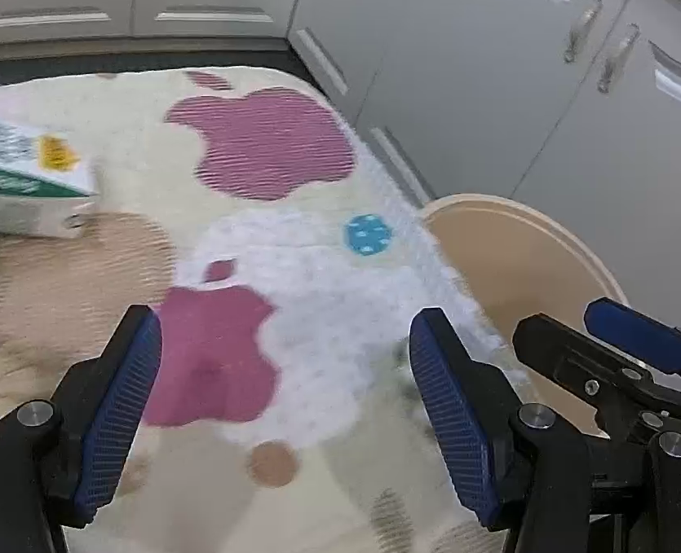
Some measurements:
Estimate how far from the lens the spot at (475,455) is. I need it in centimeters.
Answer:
8.0 centimeters
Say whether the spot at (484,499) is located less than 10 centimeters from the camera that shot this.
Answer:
yes
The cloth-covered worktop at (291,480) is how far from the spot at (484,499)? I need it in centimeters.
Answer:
14.6 centimeters
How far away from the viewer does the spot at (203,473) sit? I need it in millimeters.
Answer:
193 millimeters
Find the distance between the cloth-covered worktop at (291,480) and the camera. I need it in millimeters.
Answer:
204 millimeters
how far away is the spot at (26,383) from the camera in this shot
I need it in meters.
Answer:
0.185 meters
